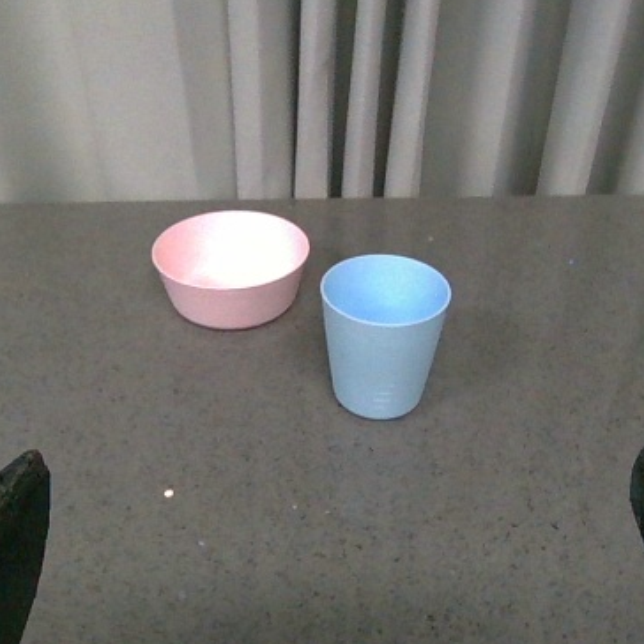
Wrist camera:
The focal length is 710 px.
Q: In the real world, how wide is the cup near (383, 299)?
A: Approx. 64 millimeters
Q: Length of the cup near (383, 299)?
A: Approx. 103 millimeters
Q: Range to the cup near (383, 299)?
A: Approx. 458 millimeters
